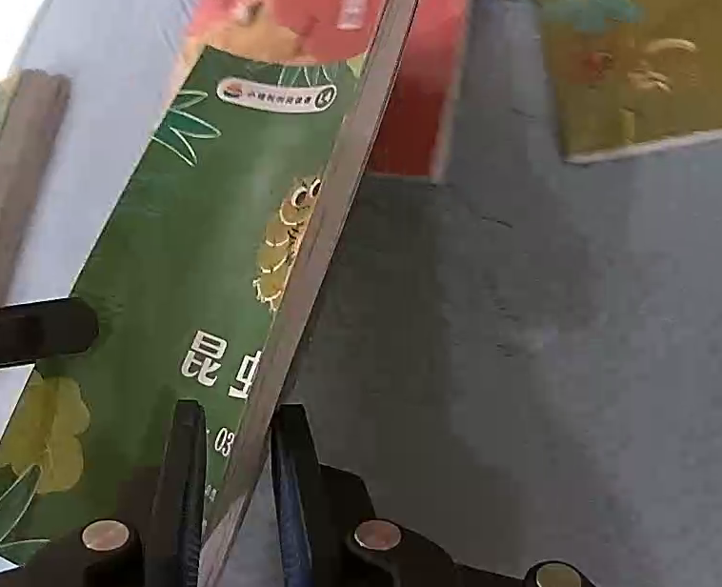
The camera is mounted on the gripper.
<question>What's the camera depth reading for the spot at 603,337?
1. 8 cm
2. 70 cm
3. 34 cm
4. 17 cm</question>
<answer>4. 17 cm</answer>
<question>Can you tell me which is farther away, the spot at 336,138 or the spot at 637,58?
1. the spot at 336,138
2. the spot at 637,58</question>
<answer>2. the spot at 637,58</answer>
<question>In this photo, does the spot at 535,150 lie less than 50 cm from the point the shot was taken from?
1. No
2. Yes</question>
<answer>2. Yes</answer>
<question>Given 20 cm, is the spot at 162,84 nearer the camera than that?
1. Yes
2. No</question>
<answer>2. No</answer>
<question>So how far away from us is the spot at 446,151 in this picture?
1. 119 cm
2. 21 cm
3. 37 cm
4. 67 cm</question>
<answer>2. 21 cm</answer>
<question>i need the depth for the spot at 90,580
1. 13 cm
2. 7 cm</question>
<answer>2. 7 cm</answer>
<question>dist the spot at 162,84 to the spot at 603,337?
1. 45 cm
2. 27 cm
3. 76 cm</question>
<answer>2. 27 cm</answer>
